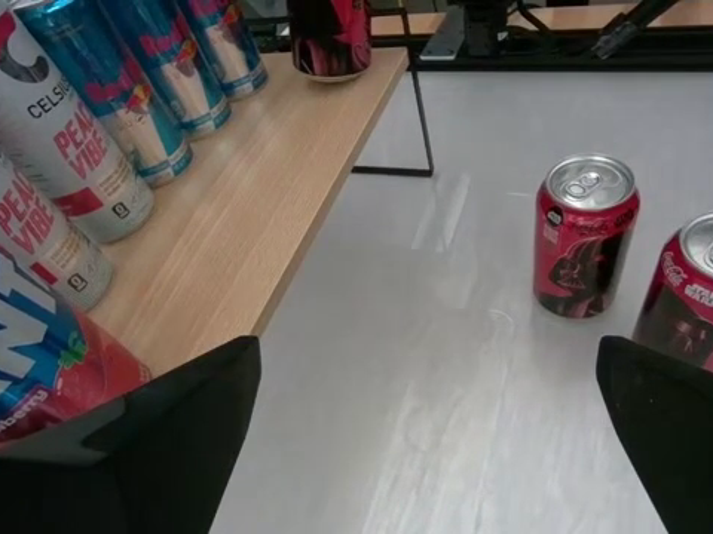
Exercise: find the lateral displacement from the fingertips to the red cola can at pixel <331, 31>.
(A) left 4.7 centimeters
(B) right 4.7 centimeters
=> (A) left 4.7 centimeters
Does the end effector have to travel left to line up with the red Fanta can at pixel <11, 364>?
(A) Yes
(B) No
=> (A) Yes
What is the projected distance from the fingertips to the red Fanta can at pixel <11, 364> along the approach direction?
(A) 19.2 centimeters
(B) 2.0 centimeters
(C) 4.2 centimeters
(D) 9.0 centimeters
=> (C) 4.2 centimeters
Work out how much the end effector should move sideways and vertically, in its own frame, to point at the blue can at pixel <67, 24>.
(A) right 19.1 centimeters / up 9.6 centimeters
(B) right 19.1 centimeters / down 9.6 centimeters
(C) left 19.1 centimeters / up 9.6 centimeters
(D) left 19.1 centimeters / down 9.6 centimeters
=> (C) left 19.1 centimeters / up 9.6 centimeters
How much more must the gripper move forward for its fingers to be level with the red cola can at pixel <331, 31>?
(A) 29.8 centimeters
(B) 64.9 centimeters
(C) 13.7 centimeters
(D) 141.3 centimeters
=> (A) 29.8 centimeters
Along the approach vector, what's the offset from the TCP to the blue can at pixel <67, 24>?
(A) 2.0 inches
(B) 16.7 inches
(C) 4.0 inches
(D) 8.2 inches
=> (D) 8.2 inches
